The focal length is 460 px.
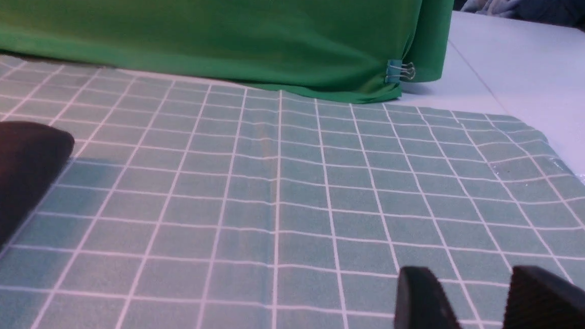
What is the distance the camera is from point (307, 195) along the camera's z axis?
43.4 centimetres

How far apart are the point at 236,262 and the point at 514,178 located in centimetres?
33.5

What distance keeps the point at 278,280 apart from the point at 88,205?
17.7cm

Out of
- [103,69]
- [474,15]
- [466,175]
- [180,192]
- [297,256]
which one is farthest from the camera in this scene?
[474,15]

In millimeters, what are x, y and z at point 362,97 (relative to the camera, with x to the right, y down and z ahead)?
(102, -96, 666)

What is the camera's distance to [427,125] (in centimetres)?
60.3

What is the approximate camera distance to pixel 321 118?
1.917 ft

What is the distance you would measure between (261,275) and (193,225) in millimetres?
78

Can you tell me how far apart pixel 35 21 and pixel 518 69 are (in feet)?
2.696

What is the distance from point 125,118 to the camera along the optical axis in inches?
20.86

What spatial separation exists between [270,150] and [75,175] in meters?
0.191

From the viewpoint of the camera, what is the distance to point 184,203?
15.95 inches

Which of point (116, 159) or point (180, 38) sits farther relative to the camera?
point (180, 38)

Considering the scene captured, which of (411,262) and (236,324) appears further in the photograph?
(411,262)

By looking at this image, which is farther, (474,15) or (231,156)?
(474,15)

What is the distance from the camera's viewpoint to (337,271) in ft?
1.145

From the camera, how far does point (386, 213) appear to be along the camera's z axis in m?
0.420

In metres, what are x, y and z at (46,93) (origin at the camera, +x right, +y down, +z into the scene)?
(-0.293, -0.084, 0.562)

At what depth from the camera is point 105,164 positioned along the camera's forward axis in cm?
44.5

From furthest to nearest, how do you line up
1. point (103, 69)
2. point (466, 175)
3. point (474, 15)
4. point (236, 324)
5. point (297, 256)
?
point (474, 15) → point (103, 69) → point (466, 175) → point (297, 256) → point (236, 324)

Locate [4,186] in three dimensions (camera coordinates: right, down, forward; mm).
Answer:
(-204, 15, 333)

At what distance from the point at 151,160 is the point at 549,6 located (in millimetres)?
1287

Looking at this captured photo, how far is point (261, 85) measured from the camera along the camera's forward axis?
66.5 centimetres
